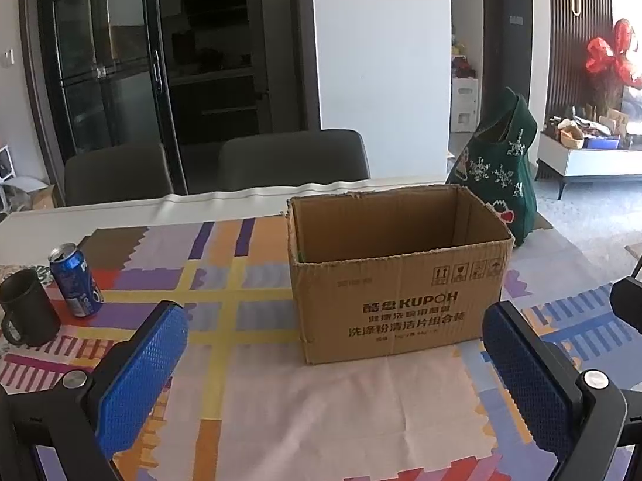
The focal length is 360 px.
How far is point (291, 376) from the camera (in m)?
0.376
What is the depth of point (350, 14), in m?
1.341
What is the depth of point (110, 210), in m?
0.789
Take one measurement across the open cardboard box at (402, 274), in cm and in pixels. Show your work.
Actual size ≈ 20.3 cm
Edge pixels: (394, 189), (410, 352)
Size in pixels = √((410 - 394)² + (352 - 189)²) = 164 px
